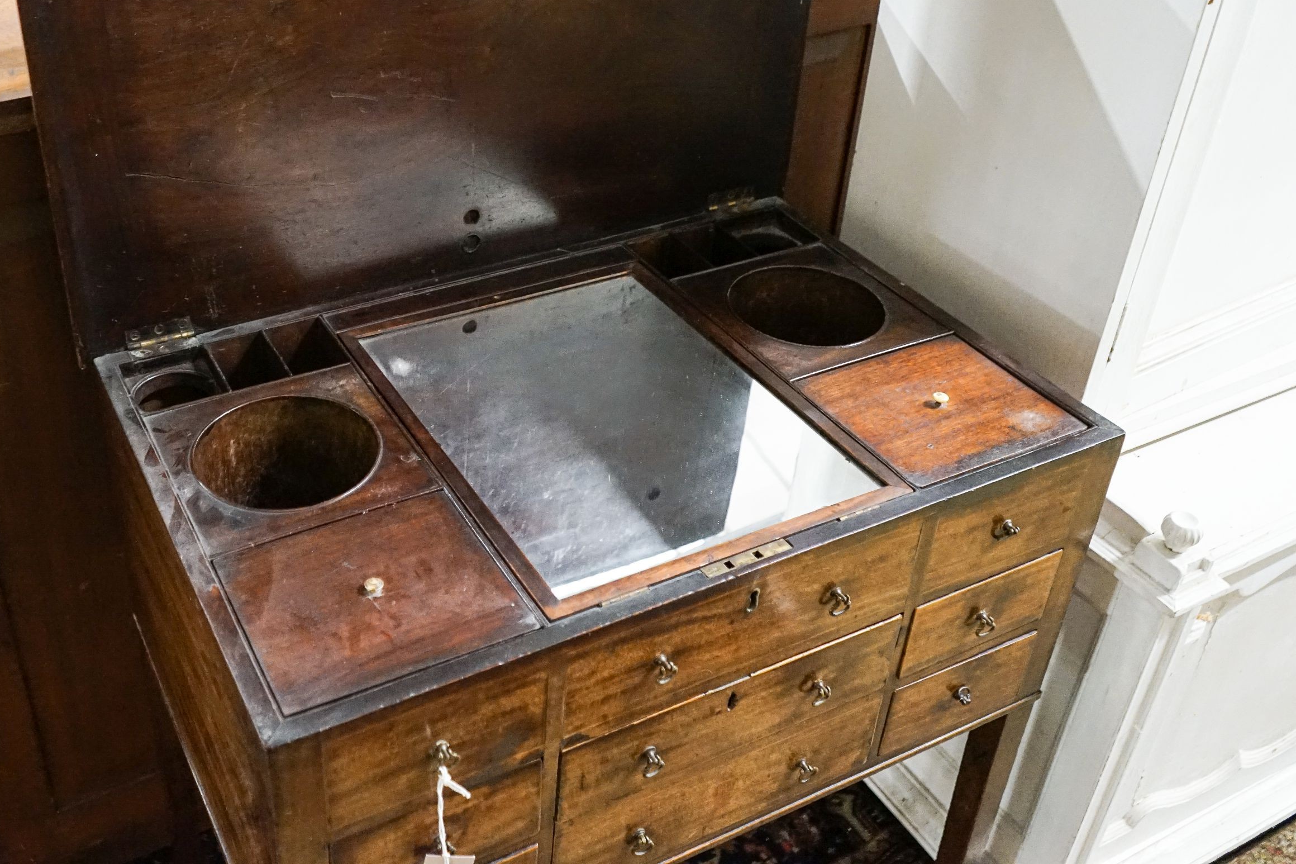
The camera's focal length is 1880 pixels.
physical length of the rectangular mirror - 1.5 ft.
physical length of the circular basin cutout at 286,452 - 0.5 ft.
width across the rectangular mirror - 0.9 ft.
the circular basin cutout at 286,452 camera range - 5.4 ft.
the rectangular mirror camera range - 5.5 ft.
